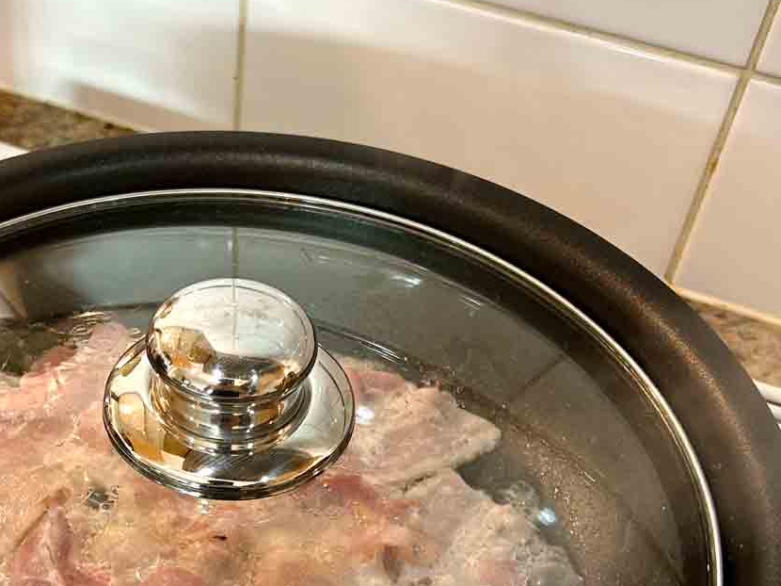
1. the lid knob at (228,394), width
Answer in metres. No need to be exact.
0.06 m
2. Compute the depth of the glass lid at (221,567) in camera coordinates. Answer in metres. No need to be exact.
0.57 m
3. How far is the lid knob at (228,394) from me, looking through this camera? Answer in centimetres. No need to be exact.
57 cm
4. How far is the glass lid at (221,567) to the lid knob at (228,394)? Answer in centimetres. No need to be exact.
5 cm
